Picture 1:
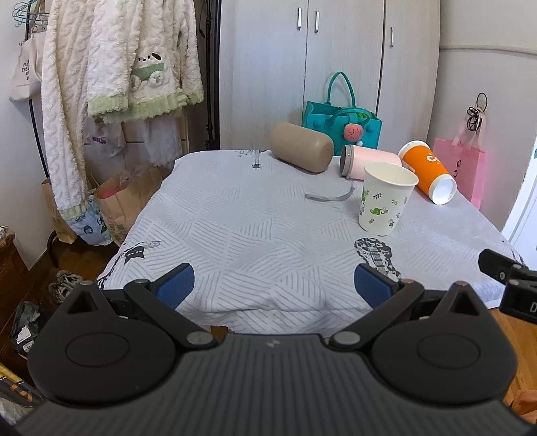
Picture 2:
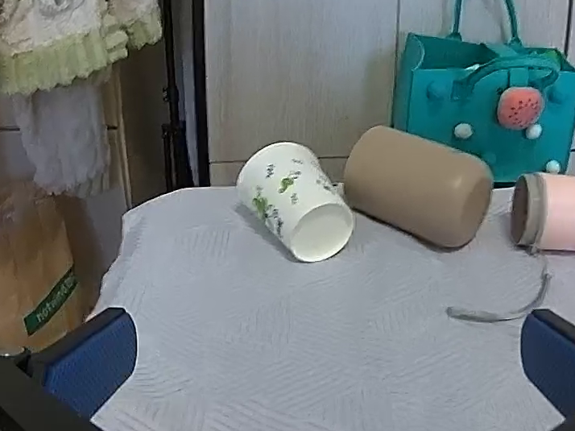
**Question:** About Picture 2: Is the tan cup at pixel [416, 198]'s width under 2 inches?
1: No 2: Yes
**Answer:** 1: No

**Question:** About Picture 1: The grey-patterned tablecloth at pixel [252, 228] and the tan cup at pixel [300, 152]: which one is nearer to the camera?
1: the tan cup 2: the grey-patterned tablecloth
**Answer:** 2: the grey-patterned tablecloth

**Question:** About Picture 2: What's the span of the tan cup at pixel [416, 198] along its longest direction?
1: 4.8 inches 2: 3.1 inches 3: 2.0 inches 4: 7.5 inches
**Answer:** 1: 4.8 inches

